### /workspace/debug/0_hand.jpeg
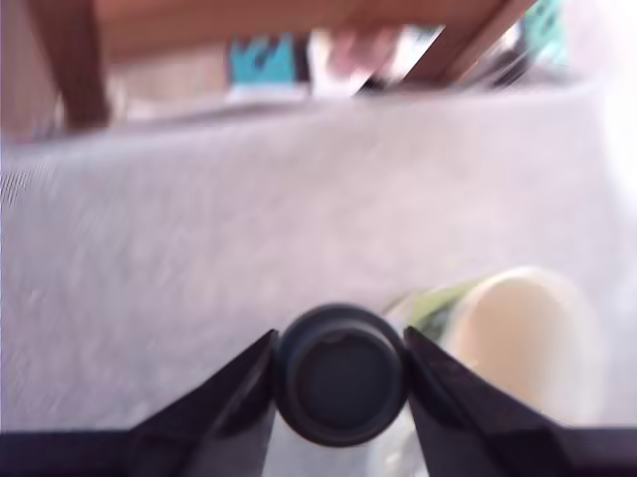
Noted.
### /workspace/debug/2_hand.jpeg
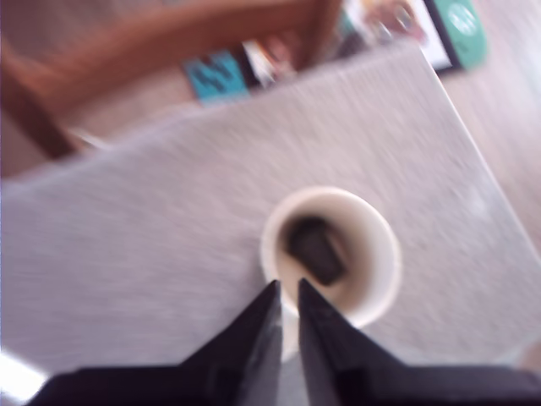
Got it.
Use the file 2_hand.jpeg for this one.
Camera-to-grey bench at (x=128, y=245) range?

11.2 in

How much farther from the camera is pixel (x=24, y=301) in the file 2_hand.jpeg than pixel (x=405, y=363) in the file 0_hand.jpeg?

6.1 in

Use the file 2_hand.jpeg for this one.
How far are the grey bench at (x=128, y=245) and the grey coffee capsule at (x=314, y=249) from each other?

5.6 in

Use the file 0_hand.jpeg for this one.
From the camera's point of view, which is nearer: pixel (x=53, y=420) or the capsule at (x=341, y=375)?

the capsule at (x=341, y=375)

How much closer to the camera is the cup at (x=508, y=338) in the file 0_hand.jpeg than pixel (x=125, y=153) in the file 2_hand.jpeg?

2.1 in

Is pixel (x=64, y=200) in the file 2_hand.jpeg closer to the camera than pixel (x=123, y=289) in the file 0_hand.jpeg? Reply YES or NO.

NO

